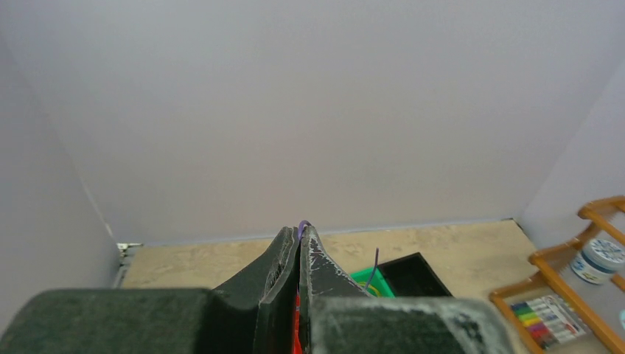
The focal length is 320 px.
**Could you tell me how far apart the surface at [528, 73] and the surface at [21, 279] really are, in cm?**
It comes to 103.2 centimeters.

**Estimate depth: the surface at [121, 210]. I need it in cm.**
The depth is 76.6 centimeters.

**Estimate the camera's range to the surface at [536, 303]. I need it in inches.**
Depth: 28.6 inches.

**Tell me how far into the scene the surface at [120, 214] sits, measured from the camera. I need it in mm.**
Around 775 millimeters.

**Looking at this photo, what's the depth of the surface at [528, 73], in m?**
Roughly 0.668 meters.

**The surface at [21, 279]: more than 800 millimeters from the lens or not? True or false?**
false

